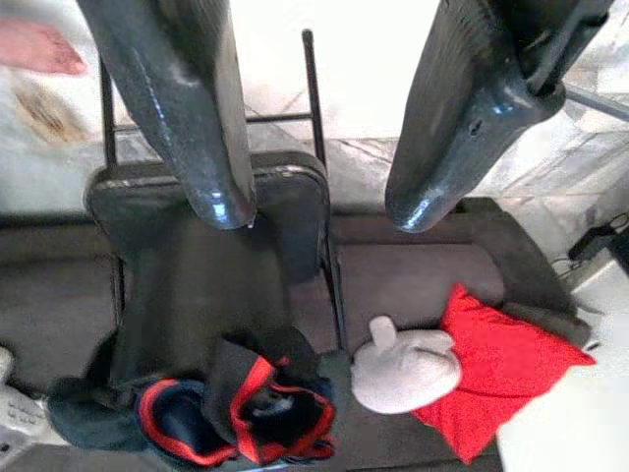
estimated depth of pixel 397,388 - 1011 mm.
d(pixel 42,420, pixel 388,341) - 921 mm.
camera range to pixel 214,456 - 416 mm.
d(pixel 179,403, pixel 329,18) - 780 mm.
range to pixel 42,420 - 1023 mm.
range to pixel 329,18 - 829 mm.
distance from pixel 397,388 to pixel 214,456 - 692 mm.
